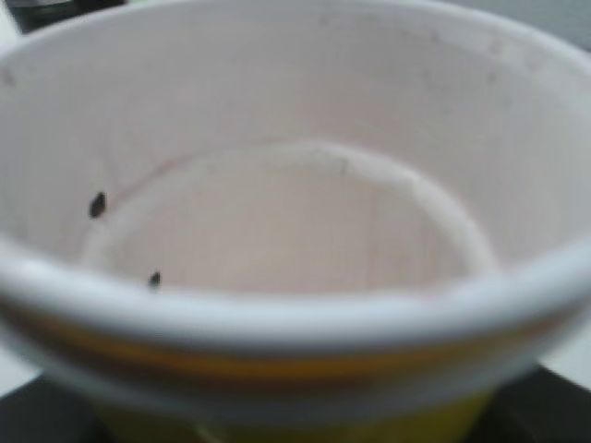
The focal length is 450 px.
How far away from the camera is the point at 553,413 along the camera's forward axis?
6.0cm

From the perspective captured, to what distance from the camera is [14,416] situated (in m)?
0.060

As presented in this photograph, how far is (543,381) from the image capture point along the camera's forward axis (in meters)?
0.068

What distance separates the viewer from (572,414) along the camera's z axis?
5.9 cm

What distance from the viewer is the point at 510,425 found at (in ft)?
0.187

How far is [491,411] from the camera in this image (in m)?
0.062

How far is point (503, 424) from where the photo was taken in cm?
5.8

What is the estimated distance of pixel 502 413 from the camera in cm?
6.1

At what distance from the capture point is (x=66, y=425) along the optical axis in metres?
0.058
